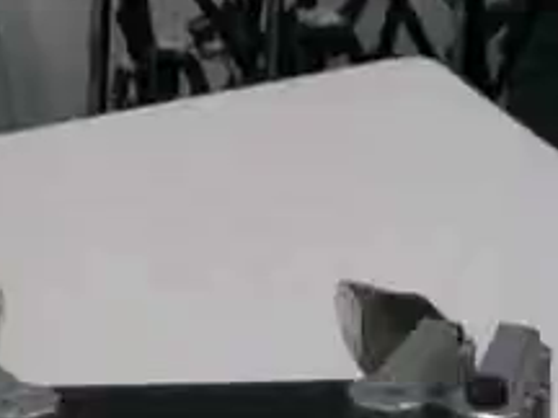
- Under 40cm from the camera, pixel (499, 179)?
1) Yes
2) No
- 2
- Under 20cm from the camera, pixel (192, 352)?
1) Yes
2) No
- 2
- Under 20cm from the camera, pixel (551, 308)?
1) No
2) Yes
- 1
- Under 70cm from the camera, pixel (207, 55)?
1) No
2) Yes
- 1
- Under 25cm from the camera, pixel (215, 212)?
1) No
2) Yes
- 1
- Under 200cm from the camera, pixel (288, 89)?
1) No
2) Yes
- 2
